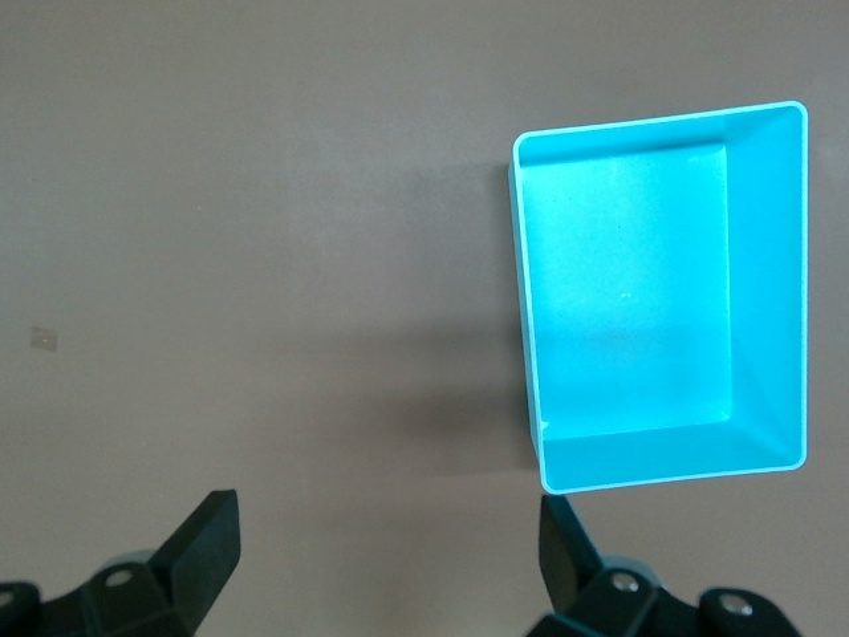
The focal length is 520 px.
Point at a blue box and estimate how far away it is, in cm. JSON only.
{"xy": [661, 228], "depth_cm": 52.7}
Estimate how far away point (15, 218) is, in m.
0.532
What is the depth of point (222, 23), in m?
0.504
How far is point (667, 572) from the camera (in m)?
0.582
